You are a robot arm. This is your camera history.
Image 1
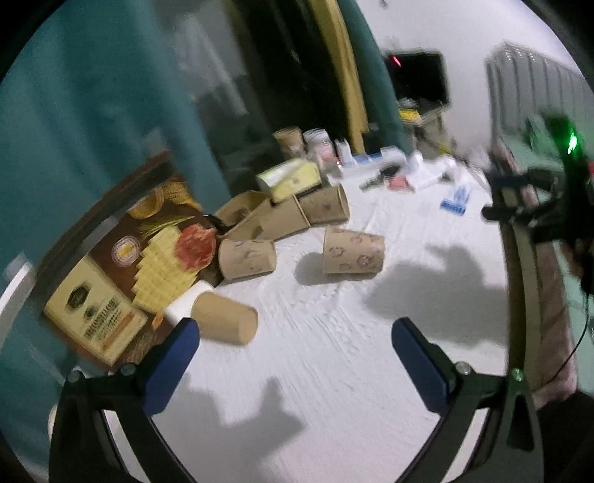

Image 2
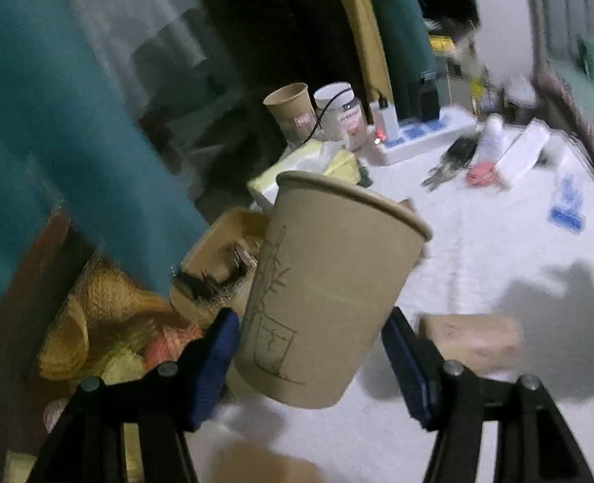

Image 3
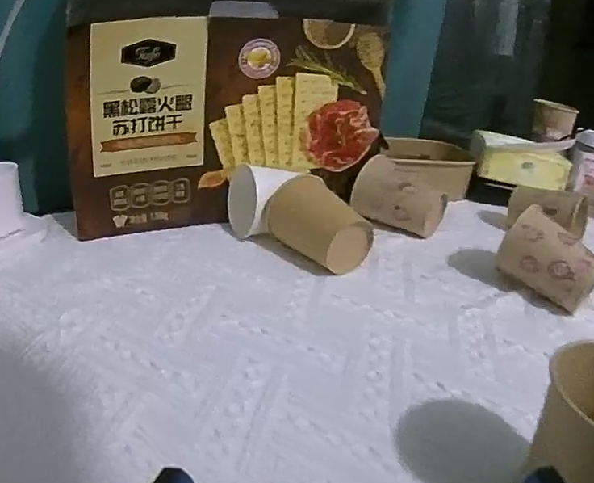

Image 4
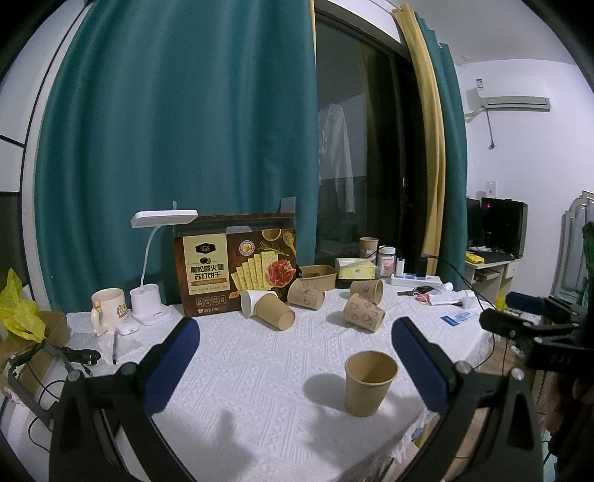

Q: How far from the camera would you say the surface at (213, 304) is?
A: 56.7 cm.
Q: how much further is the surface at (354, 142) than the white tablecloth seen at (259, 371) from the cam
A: 110.5 cm.
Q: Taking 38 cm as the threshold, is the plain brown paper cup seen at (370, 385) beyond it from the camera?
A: No.
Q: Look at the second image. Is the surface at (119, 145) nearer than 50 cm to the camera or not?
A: Yes.
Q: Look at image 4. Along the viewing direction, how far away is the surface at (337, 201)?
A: 164.3 cm.
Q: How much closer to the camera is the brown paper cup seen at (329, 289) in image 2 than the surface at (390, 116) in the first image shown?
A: 75.4 cm.
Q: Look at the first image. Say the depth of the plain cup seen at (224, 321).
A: 28.6 cm.
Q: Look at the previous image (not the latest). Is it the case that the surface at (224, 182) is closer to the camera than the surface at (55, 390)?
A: No.
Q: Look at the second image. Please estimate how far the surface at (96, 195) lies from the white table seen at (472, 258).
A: 42.6 cm.
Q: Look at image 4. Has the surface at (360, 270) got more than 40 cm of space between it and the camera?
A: Yes.
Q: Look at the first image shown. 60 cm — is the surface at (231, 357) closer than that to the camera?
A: Yes.
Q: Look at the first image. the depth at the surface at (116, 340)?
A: 26.0 cm.
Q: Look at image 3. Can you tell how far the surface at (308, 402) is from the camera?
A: 28.0 cm.
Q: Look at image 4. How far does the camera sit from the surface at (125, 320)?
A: 44.1 cm.
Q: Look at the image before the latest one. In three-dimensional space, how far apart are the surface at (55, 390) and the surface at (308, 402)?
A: 16.0 cm.
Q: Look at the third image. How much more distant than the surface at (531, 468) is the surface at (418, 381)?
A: 10.5 cm.
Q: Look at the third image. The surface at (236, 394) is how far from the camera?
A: 28.2 cm.
